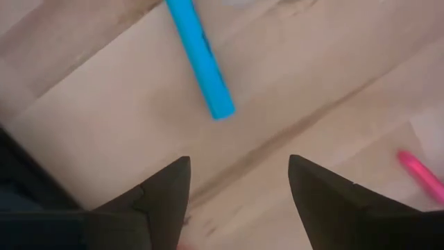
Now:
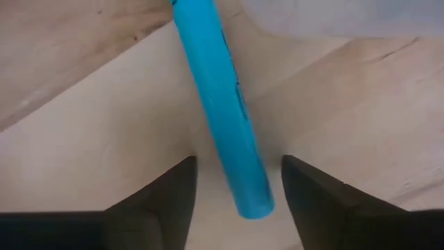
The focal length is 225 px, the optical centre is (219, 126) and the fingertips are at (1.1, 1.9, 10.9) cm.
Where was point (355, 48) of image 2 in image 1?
[276, 9]
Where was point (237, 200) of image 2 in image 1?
[210, 108]
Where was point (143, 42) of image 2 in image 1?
[146, 16]
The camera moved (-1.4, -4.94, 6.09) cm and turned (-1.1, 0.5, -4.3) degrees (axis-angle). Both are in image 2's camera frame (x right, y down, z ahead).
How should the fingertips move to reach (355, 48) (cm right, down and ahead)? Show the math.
In image 1: (276, 9)
Lens distortion: small
Without the rotation = (276, 9) rotated by (1.1, -0.5, 4.3) degrees = (283, 8)
Disparity in x = 283 − 355 = -72 px
Pixels from centre = 283 − 219 = 64 px
Depth = (focal length × move right − pixels from centre × move ahead) ÷ disparity = (225 × (-1.4) − 64 × 6.09) ÷ (-72) = (-315 − 389.76) ÷ (-72) = -704.76 ÷ (-72) = 9.8 cm
Right of the camera = (x − centre x) × depth ÷ focal length = (355 − 219) × 9.8 ÷ 225 = 5.9 cm
Down from the camera = (y − centre y) × depth ÷ focal length = (48 − 126) × 9.8 ÷ 225 = -3.4 cm
Offset = (right, down, depth) − fingertips = (5.9, -3.4, 9.8) − (1.1, 1.9, 10.9) = (4.8, -5.3, -1.1) cm
Is that point where the fingertips would close? no
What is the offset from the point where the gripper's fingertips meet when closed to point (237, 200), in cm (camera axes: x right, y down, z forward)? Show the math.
In image 1: (210, 108)
Lens distortion: small
Without the rotation = (210, 108) rotated by (1.1, -0.5, 4.3) degrees = (210, 103)
Disparity in y = 103 − 200 = -97 px
Pixels from centre = 103 − 126 = -23 px
Depth = (focal length × move down − pixels from centre × move ahead) ÷ disparity = (225 × (-4.94) − (-23) × 6.09) ÷ (-97) = (-1111.5 − (-140.07)) ÷ (-97) = -971.43 ÷ (-97) = 10.0 cm
Right of the camera = (x − centre x) × depth ÷ focal length = (237 − 219) × 10.0 ÷ 225 = 0.8 cm
Down from the camera = (y − centre y) × depth ÷ focal length = (200 − 126) × 10.0 ÷ 225 = 3.3 cm
Offset = (right, down, depth) − fingertips = (0.8, 3.3, 10.0) − (1.1, 1.9, 10.9) = (-0.3, 1.4, -0.9) cm
Is that point where the fingertips would close? maybe
